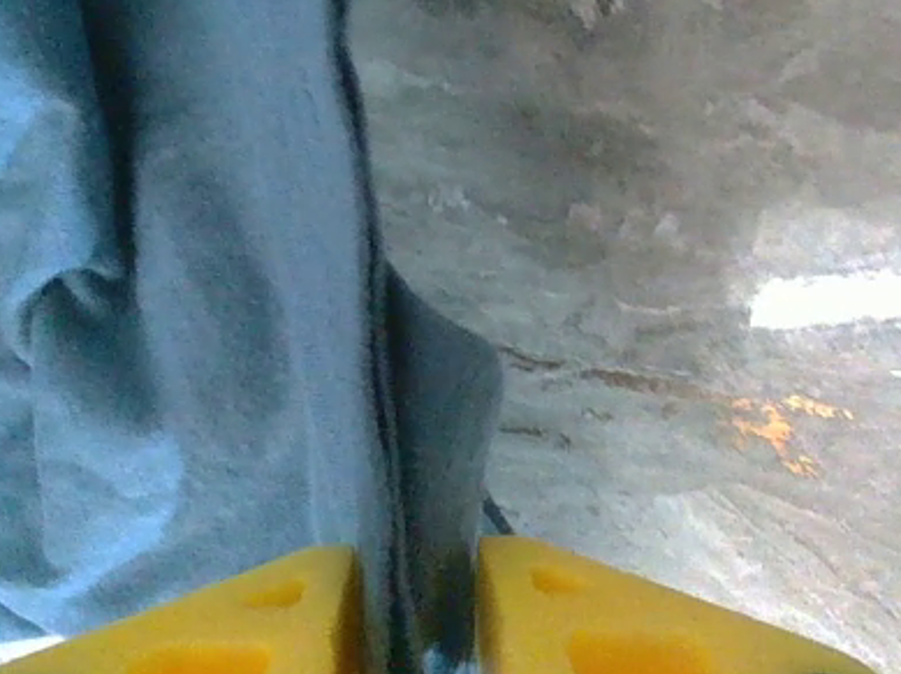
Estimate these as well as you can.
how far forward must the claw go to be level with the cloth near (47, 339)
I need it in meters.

0.059

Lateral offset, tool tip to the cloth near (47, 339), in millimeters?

left 61

